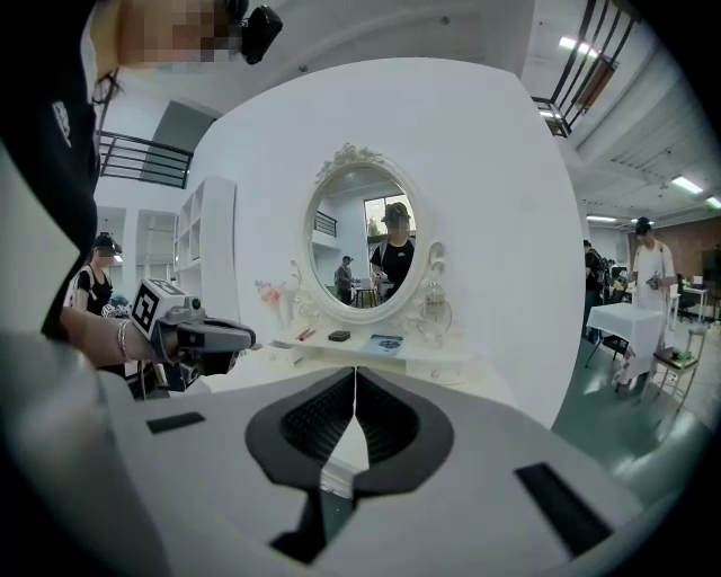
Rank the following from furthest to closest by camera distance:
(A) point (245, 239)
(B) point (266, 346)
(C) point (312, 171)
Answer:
(A) point (245, 239)
(C) point (312, 171)
(B) point (266, 346)

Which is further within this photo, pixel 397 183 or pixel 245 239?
pixel 245 239

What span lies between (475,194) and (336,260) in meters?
0.592

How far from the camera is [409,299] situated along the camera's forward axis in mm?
557

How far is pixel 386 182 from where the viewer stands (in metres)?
0.587

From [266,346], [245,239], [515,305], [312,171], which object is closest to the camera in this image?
[515,305]

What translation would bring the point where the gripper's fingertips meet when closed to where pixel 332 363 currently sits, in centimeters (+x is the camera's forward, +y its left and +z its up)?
(49.8, 9.3, -24.0)

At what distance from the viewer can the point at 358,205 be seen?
2.144 ft

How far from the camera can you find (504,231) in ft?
1.501

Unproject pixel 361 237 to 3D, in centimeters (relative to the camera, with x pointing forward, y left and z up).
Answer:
(66.6, -0.6, 19.4)

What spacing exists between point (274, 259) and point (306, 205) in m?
0.381

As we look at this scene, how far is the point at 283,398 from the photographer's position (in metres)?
0.061

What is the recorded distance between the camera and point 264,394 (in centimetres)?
6.2

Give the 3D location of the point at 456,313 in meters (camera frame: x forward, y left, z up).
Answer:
(0.544, -0.341, -0.099)

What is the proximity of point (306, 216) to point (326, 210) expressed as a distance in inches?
3.53

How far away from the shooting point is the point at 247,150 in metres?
1.006

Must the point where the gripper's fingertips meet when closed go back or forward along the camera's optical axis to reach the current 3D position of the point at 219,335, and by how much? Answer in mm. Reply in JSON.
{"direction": "forward", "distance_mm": 71}

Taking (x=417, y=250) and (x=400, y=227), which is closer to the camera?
(x=417, y=250)

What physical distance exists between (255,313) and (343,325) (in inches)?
27.71

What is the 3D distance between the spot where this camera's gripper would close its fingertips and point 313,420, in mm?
46

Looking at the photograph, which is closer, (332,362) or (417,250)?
(417,250)

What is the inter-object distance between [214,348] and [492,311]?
2.368 feet

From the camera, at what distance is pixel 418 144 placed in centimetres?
52.3

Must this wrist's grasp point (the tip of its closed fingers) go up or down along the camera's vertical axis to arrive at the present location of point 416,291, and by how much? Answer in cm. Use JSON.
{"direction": "up", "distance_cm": 3.4}

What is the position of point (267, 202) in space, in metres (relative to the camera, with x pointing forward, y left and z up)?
(0.898, 0.555, 0.504)

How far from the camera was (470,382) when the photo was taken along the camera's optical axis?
40.7cm

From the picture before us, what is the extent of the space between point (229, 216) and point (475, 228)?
1499 millimetres
